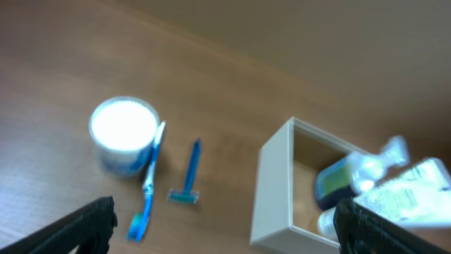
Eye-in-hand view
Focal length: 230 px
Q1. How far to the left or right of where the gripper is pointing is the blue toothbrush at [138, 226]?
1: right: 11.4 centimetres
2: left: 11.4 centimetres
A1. 2

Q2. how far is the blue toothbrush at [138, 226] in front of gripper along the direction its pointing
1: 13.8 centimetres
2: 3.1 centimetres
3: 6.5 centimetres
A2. 1

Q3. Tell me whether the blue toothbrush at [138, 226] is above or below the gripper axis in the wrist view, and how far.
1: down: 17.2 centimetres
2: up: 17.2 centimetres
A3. 1

